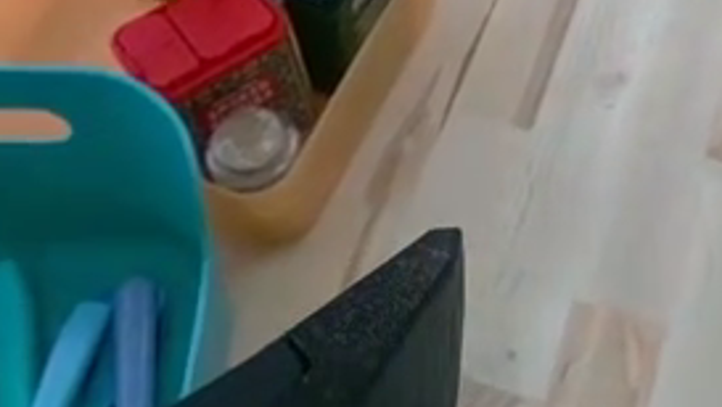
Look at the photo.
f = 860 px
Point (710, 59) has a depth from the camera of 43.3 cm.
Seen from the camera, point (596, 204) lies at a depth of 40.5 cm.
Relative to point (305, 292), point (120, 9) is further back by 9.2 cm.
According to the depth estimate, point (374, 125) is 44.4 cm from the camera.
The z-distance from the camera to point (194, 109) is 37.9 cm.
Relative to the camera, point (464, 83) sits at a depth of 44.7 cm.
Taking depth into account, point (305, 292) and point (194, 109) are 9.5 cm apart.
